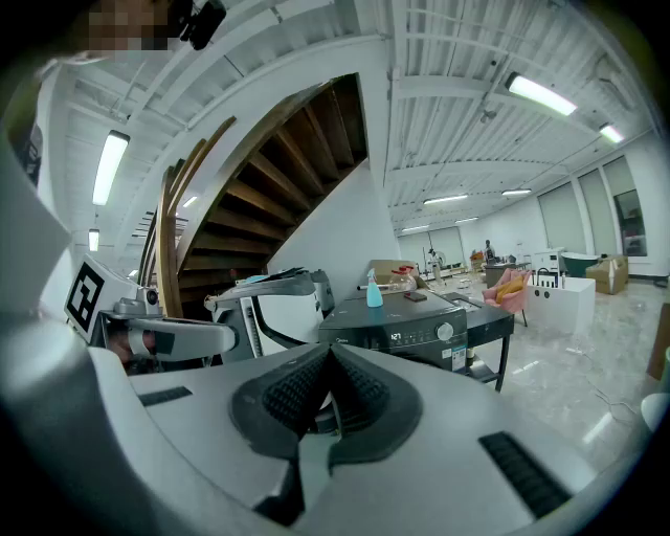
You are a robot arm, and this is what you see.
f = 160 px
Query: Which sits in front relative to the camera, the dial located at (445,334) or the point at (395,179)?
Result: the dial located at (445,334)
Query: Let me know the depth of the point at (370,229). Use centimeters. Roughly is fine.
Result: ~208 centimeters
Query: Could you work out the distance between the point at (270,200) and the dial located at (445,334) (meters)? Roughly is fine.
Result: ~1.80 meters
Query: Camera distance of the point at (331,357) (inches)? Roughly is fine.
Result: ~4 inches
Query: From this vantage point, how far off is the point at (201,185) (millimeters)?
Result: ~972 millimeters
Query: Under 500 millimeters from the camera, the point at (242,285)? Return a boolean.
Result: false
